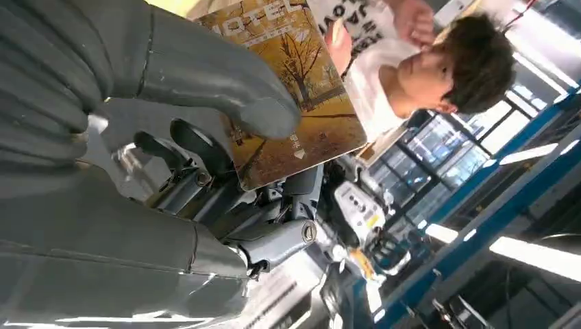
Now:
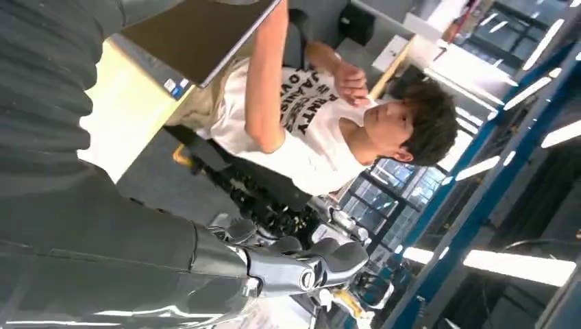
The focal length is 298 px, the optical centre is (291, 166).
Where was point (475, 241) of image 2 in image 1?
[507, 228]
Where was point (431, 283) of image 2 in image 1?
[450, 262]
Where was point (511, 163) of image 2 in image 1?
[570, 152]
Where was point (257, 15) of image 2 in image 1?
out of view
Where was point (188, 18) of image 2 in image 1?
out of view
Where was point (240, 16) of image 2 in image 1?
out of view
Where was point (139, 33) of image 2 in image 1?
out of view
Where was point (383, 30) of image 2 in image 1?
out of view
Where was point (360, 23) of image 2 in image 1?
out of view
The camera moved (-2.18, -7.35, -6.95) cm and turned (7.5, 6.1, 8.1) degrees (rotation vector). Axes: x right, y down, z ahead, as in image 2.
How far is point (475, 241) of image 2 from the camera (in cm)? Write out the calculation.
Same point in image 1: (507, 228)
Lens distortion: small
Without the rotation = (507, 228) rotated by (-7.5, -6.1, -8.1) degrees = (476, 236)
Disparity in y = 236 − 241 = -5 px, too small to triangulate
Depth by eye ≈ 388.4 cm
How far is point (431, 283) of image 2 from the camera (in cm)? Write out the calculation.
Same point in image 1: (450, 262)
Lens distortion: small
Without the rotation = (450, 262) rotated by (-7.5, -6.1, -8.1) degrees = (432, 279)
Disparity in y = 279 − 283 = -4 px, too small to triangulate
Depth by eye ≈ 379.3 cm
